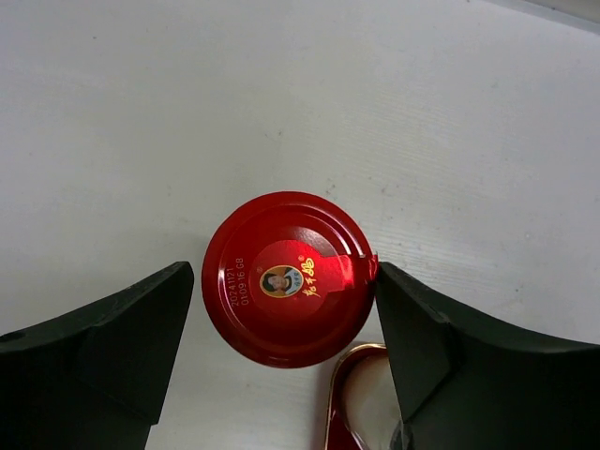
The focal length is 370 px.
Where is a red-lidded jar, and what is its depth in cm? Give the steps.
Position in the image: (291, 266)
Endpoints: (227, 218), (350, 341)
Span in the image = √((350 - 227)² + (341 - 218)²) = 174 px
Real span ≈ 6.5 cm
Distance from the camera = focal length · real span / span in the image = 370 · 6.5 / 174 = 13.8 cm
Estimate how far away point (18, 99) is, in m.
0.26
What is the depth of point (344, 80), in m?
0.30
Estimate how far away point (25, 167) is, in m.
0.26
